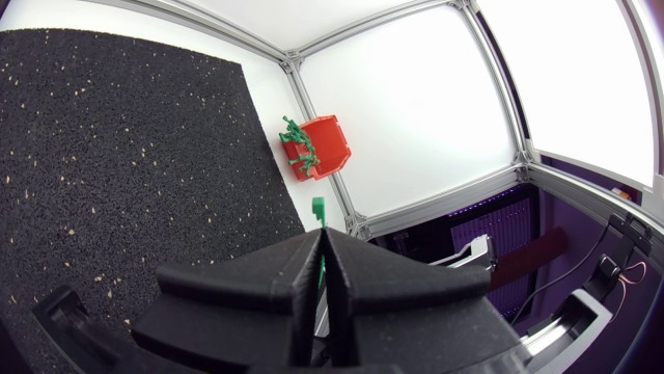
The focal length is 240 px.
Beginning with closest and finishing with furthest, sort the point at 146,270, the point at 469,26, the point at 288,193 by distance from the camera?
the point at 146,270 < the point at 288,193 < the point at 469,26

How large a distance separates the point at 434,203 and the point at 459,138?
0.835ft

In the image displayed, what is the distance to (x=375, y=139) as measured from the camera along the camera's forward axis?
0.844 metres

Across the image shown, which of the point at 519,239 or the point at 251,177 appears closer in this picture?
the point at 251,177

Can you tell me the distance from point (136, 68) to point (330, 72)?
0.708 metres

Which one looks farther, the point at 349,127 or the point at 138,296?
the point at 349,127

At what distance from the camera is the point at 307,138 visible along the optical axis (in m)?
0.615

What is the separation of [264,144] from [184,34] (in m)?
0.306

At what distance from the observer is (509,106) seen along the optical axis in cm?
64.3

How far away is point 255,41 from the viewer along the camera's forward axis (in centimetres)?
59.5

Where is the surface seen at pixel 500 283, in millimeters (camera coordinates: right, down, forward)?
(1939, 1233, 1789)

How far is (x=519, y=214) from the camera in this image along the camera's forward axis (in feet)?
6.697

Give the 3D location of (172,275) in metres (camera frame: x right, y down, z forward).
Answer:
(-0.030, 0.022, 0.037)

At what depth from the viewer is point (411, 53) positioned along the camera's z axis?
739 mm

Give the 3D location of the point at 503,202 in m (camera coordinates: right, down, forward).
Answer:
(2.089, 0.373, 2.105)

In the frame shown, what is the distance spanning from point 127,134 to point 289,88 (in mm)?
689

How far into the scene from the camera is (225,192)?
0.350m

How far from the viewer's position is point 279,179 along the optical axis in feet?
1.712

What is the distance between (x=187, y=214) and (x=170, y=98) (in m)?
0.175

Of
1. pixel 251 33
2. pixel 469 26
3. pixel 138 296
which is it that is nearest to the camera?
pixel 138 296

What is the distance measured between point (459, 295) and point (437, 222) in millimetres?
2198

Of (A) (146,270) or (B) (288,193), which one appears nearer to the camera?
(A) (146,270)

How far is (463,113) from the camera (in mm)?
730
